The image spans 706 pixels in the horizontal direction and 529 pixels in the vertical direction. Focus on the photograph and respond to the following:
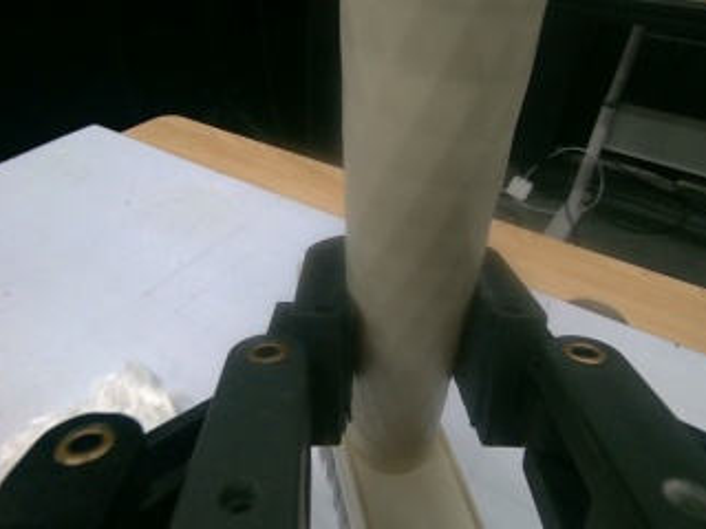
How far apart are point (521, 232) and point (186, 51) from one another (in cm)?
112.9

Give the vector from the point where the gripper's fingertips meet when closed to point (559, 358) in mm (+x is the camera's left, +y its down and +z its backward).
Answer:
(-20, 7, 42)

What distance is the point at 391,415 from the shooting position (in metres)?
0.100

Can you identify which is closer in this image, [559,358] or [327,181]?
[559,358]

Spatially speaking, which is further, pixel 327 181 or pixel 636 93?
pixel 636 93

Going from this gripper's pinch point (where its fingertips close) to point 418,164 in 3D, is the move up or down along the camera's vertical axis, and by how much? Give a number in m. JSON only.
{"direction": "up", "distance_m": 0.020}

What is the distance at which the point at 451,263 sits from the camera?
75 mm

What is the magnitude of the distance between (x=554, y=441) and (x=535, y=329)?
0.056 feet

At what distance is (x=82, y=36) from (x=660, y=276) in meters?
1.148

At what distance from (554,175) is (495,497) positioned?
160.8cm

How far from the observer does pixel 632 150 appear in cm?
141.2

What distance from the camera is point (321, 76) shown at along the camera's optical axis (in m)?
1.418

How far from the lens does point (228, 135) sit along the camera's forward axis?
1.841 ft

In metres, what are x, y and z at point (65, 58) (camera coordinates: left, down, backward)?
(0.599, -0.430, -0.998)

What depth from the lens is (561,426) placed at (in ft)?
0.208

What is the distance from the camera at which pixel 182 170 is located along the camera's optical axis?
46.5cm

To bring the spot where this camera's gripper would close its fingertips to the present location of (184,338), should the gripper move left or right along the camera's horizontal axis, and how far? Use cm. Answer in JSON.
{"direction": "left", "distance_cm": 11.7}

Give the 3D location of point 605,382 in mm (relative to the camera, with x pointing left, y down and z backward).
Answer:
(-34, 16, -64)

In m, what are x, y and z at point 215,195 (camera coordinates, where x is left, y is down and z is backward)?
(0.124, -0.063, -0.434)

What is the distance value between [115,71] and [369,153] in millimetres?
1247

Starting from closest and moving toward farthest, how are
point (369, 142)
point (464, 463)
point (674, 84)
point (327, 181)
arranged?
point (369, 142), point (464, 463), point (327, 181), point (674, 84)

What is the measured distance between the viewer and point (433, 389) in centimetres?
9.6

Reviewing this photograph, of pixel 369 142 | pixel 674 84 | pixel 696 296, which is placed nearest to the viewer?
pixel 369 142

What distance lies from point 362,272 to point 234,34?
4.677ft

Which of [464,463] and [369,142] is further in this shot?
[464,463]

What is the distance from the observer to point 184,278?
34.8cm

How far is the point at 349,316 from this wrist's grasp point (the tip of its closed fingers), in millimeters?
29
